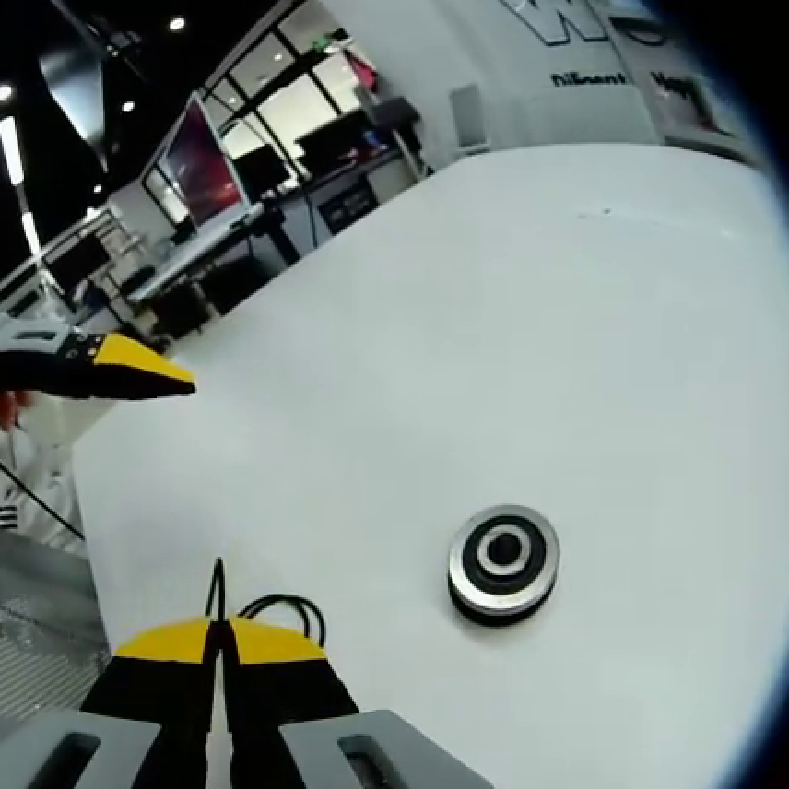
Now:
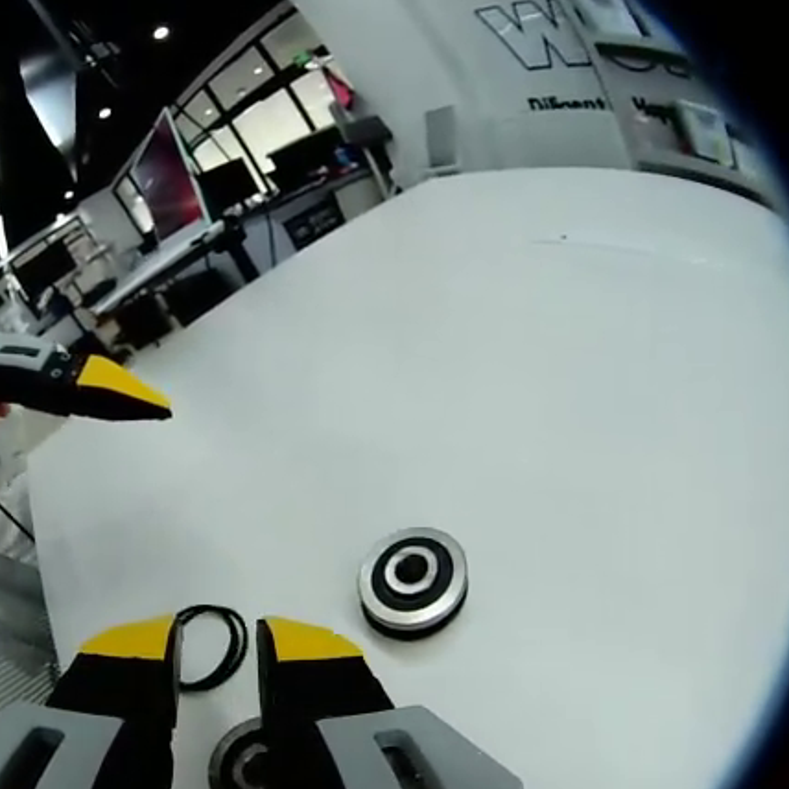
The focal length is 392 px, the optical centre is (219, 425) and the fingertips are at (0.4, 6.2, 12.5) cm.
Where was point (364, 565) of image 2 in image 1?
[453, 545]
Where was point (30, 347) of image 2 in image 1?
[46, 331]
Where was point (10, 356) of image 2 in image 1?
[26, 341]
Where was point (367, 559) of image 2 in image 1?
[456, 539]
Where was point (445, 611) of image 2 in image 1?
[538, 594]
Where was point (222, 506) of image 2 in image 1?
[283, 489]
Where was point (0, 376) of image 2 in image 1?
[17, 362]
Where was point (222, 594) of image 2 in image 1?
[294, 583]
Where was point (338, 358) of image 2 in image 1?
[392, 336]
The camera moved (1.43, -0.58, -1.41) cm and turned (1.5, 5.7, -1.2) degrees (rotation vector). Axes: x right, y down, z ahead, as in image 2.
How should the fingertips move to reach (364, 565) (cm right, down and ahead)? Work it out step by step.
Same point in image 1: (453, 545)
Lens distortion: too large to triangulate
Depth by eye ≈ 13.7 cm
Right of the camera ≈ 5.6 cm
Down from the camera ≈ 5.4 cm
From the fingertips = (right, down, depth) - fingertips = (5.6, 5.4, 13.7) - (0.4, 6.2, 12.5) = (5.2, -0.8, 1.2) cm
Between the fingers? no
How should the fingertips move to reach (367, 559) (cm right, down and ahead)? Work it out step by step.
Same point in image 1: (456, 539)
Lens distortion: too large to triangulate
Depth by eye ≈ 13.9 cm
Right of the camera ≈ 5.8 cm
Down from the camera ≈ 5.2 cm
From the fingertips = (right, down, depth) - fingertips = (5.8, 5.2, 13.9) - (0.4, 6.2, 12.5) = (5.4, -1.0, 1.4) cm
Between the fingers? no
